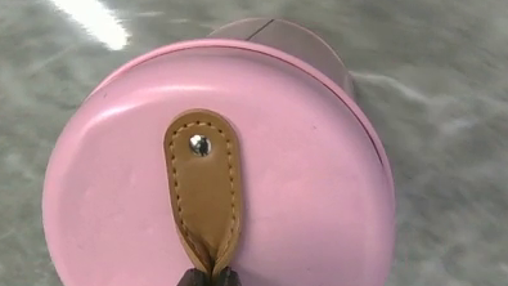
the tan leather strap real width (mm) = 19
length of the tan leather strap (mm) = 45
true distance the pink lid at 313,259 to the tan leather strap at 201,142 (mm) = 46
